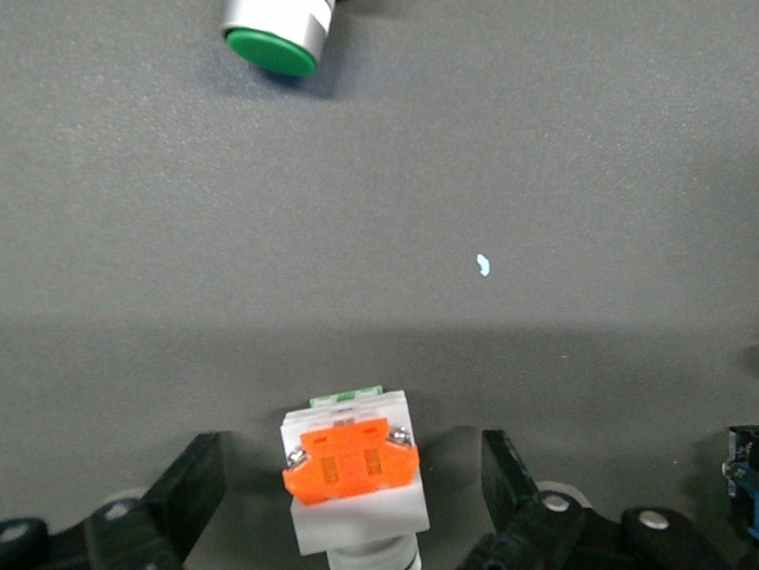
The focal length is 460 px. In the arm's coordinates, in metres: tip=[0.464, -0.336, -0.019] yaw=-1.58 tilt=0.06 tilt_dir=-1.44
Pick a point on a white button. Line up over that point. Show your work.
White button: pixel (352, 469)
Going straight down, the gripper lands at: (354, 464)
Gap right in the picture: about 0.001 m
Gap up in the picture: about 0.017 m
Picture right, in the arm's axes = (cos(yaw), sin(yaw)) = (cos(-1.58), sin(-1.58)) = (-0.009, -1.000)
Picture up, in the arm's axes = (-sin(yaw), cos(yaw)) = (1.000, -0.009)
Move = gap right * picture right + gap up * picture up = 0.001 * (-0.009, -1.000) + 0.017 * (1.000, -0.009) = (0.017, -0.001) m
Goal = tip + move = (0.464, -0.336) + (0.017, -0.001) = (0.481, -0.337) m
Length of the move = sqrt(0.017^2 + (-0.001)^2) = 0.017 m
Lined up before moving (within 0.02 m)? 0.017 < 0.02, so yes
